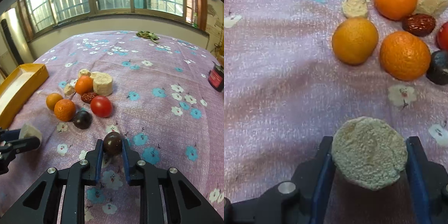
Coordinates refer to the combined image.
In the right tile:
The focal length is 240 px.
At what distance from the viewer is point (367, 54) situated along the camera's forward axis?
0.482 feet

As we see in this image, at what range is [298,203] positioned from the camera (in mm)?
82

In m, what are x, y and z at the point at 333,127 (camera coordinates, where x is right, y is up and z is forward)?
(-0.001, -0.009, 0.143)

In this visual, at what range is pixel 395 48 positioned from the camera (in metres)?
0.14

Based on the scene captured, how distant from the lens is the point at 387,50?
14.7 cm

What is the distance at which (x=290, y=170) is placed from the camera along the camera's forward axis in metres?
0.13

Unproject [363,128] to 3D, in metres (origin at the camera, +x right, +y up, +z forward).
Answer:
(0.013, -0.008, 0.109)

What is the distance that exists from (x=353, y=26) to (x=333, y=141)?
7.5 centimetres

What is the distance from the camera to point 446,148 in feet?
0.48

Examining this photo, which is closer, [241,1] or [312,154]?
[312,154]

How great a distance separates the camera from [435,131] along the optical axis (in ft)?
0.49

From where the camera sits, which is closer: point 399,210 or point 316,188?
point 316,188

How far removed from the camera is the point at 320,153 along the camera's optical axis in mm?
107

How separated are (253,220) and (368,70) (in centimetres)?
12.1

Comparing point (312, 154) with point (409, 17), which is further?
point (409, 17)

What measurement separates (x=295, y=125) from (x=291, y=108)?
1.2 centimetres

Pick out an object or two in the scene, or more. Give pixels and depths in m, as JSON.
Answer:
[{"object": "red date", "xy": [418, 25], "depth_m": 0.170}, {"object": "dark fruit", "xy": [442, 68], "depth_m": 0.154}]

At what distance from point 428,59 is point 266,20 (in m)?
0.12
